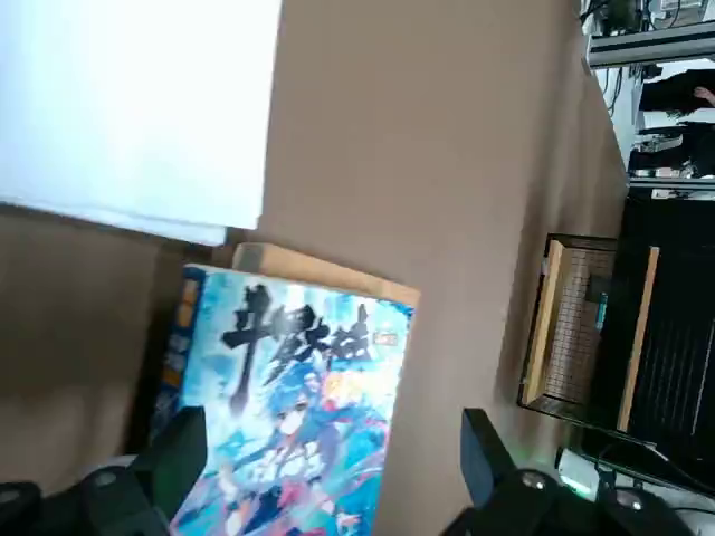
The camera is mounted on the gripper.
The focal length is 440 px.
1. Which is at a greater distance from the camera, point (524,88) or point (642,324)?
I think point (642,324).
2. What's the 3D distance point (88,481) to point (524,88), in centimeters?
Best guess: 57.1 centimeters.
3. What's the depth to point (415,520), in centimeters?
The depth is 44.3 centimeters.
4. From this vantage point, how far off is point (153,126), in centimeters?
16.8 centimeters from the camera.
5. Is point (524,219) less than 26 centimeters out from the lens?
Nope
